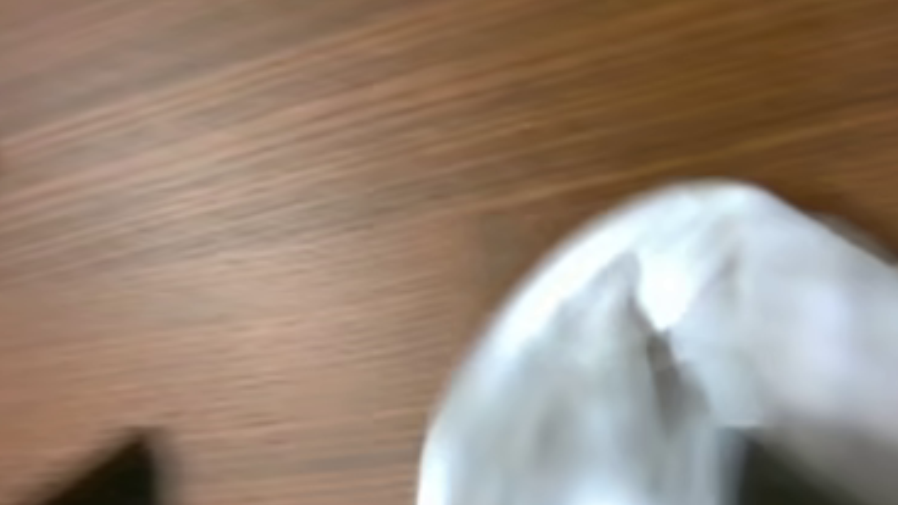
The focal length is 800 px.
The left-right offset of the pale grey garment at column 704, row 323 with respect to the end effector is 2.0 in right.
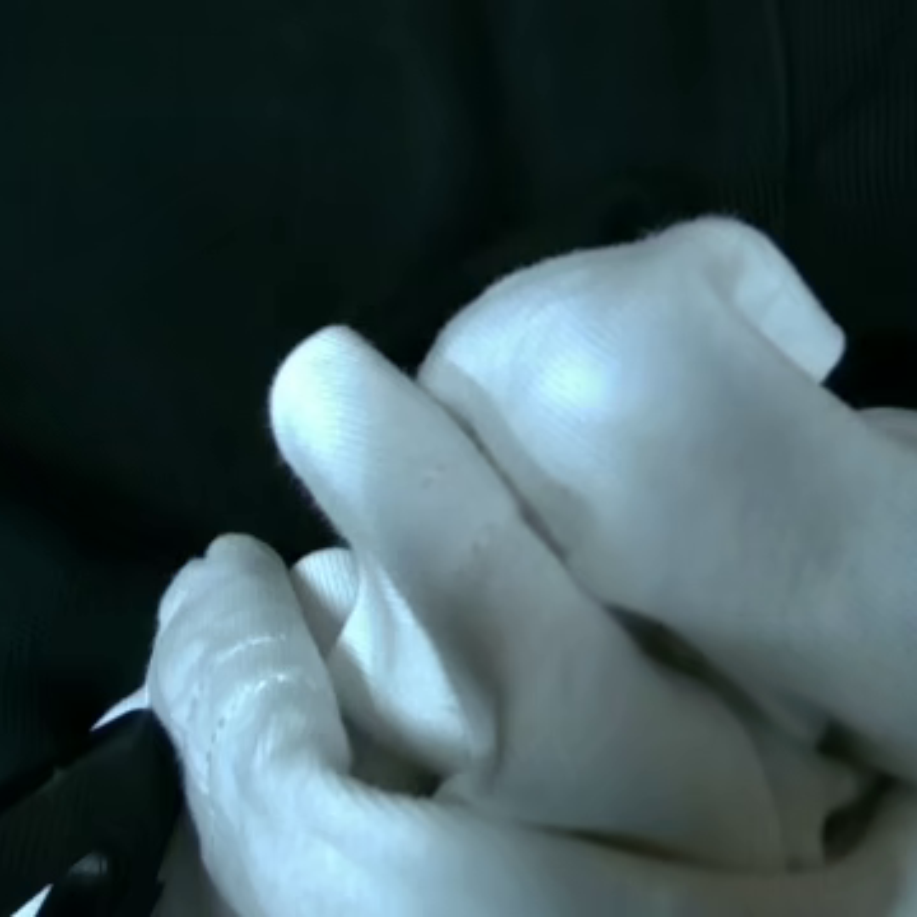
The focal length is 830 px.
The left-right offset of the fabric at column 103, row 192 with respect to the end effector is 2.3 in left.
